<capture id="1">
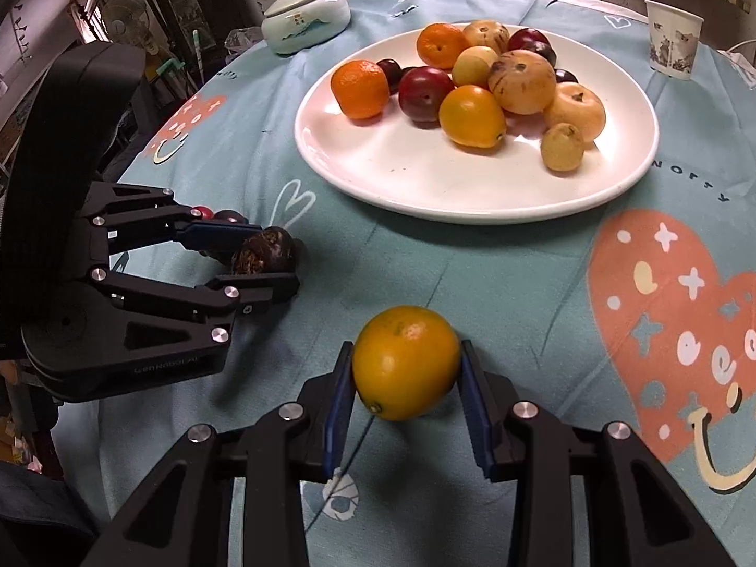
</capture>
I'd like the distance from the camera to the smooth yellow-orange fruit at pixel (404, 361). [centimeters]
Approx. 9.4 centimeters.
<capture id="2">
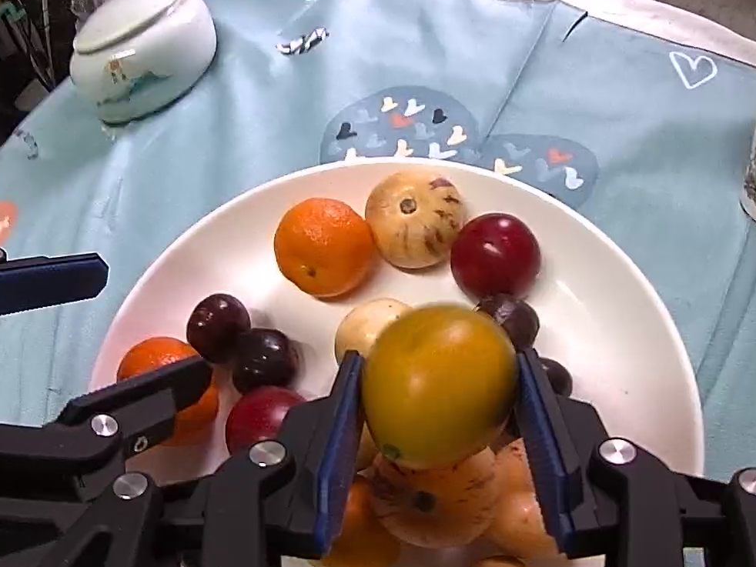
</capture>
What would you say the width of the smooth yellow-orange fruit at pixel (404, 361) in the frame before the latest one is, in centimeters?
Approx. 3.9 centimeters.
